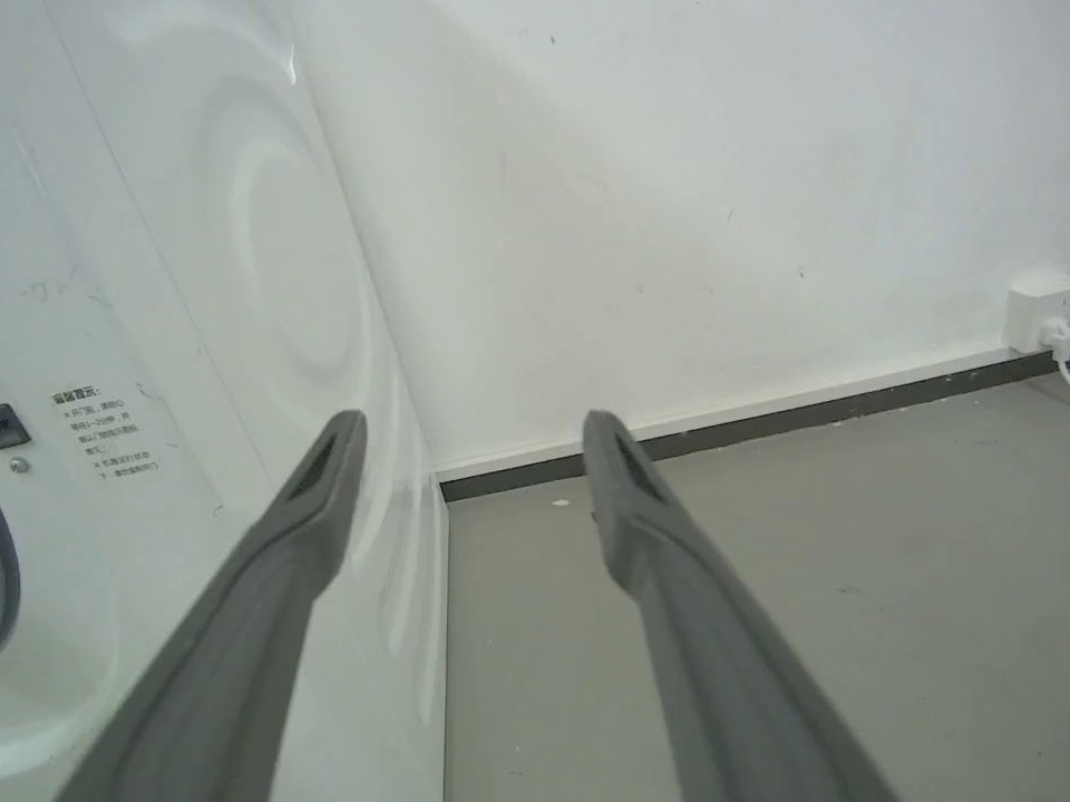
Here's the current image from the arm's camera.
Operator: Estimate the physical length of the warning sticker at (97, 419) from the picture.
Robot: about 4.5 centimetres
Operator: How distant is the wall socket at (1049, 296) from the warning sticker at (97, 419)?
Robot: about 107.5 centimetres
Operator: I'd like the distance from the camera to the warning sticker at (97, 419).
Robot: about 24.1 centimetres
